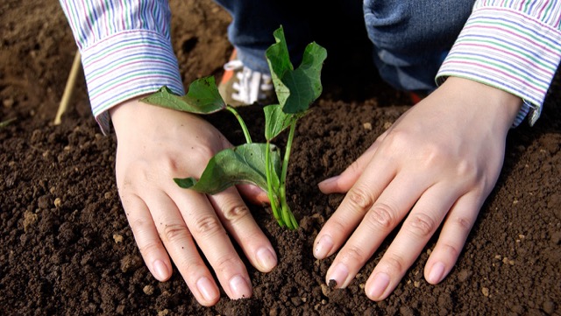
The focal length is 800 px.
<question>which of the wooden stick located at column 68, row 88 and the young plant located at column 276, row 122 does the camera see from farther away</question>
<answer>The wooden stick</answer>
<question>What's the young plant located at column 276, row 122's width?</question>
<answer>0.133 meters</answer>
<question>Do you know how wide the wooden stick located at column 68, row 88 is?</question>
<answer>0.011 meters</answer>
